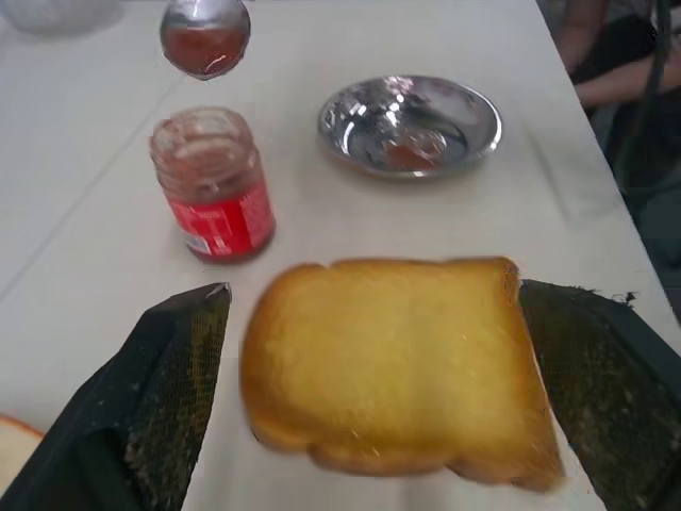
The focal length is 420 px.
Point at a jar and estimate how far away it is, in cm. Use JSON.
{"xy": [204, 151], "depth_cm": 22.6}
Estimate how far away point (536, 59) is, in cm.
42.6
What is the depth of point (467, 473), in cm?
17.0
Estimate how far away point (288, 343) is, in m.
0.202
